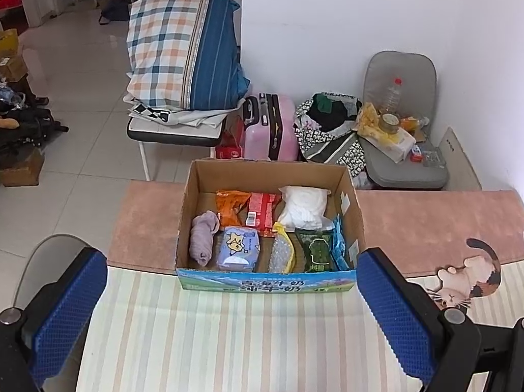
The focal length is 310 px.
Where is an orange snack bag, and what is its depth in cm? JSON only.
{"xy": [232, 207], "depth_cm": 62.3}
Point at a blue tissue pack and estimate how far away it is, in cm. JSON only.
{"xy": [238, 248], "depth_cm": 56.9}
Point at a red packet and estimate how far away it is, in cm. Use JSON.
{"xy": [262, 213], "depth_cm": 62.4}
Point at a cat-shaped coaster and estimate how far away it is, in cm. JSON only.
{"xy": [467, 278], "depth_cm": 52.0}
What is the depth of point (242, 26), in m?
1.17
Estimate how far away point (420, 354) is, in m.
0.06
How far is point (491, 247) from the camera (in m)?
0.56
